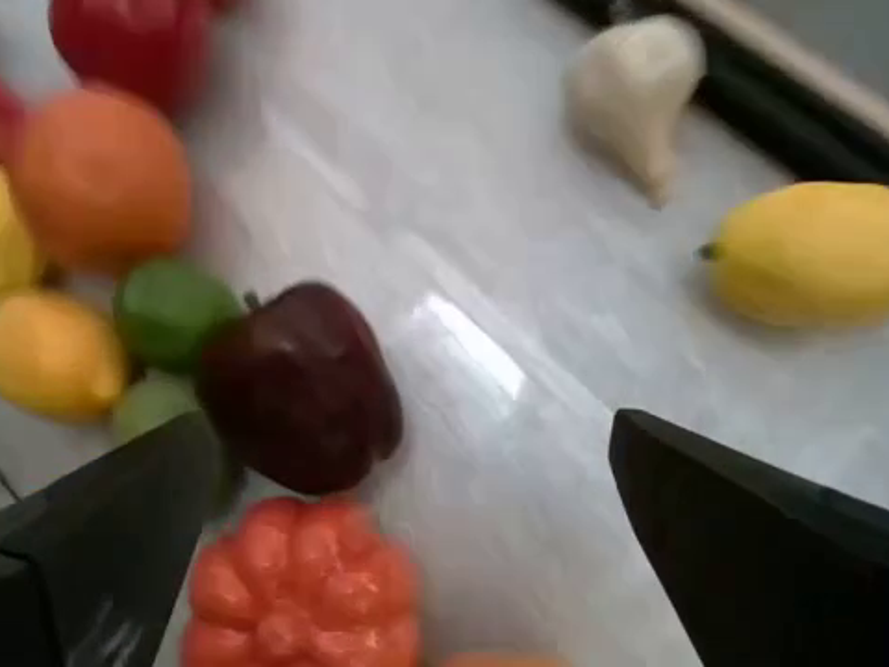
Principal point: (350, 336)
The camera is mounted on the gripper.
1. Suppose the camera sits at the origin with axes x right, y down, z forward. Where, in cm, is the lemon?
(15.3, -2.8, 19.4)
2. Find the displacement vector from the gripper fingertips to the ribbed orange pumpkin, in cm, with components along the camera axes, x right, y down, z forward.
(-2.9, 5.9, 7.8)
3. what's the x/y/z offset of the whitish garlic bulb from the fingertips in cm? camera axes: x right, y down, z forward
(9.2, -11.3, 11.3)
